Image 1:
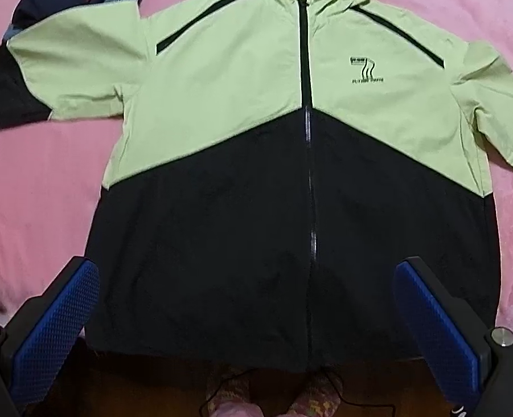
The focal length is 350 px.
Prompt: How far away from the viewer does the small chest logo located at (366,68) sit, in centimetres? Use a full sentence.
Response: Looking through the camera, the small chest logo located at (366,68) is about 50.5 cm away.

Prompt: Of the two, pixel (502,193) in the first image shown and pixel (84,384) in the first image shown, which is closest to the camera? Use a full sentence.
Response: Between pixel (502,193) in the first image shown and pixel (84,384) in the first image shown, the one closer to the camera is pixel (502,193) in the first image shown.

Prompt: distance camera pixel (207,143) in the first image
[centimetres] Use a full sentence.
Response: Pixel (207,143) in the first image sits 45.6 cm from the camera.

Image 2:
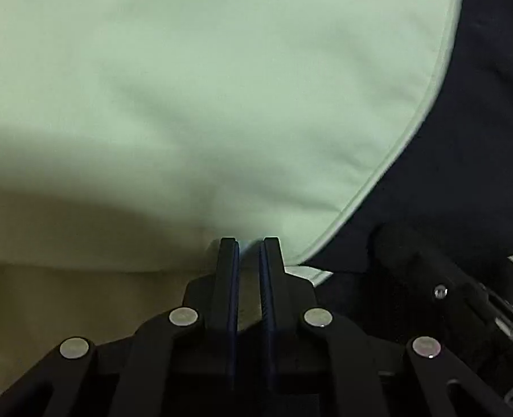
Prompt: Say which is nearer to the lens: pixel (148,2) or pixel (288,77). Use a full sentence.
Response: Looking at pixel (148,2) and pixel (288,77), the camera sits closer to pixel (148,2).

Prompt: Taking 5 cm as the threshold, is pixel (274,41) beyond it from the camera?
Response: Yes

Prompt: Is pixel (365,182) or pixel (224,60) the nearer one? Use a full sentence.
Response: Looking at pixel (365,182) and pixel (224,60), what sits nearer the lens is pixel (224,60).

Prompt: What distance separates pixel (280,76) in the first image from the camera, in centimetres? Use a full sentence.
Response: Pixel (280,76) in the first image sits 49.5 cm from the camera.

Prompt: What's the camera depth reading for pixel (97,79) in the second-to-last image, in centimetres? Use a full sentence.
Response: The z-distance from the camera to pixel (97,79) in the second-to-last image is 47.9 cm.

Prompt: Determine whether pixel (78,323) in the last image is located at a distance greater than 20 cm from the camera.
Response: No

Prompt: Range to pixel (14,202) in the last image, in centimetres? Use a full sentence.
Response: The distance from the camera to pixel (14,202) in the last image is 10.5 cm.

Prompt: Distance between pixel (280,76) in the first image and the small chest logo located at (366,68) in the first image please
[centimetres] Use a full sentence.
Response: Between pixel (280,76) in the first image and the small chest logo located at (366,68) in the first image, the distance is 14.1 cm.

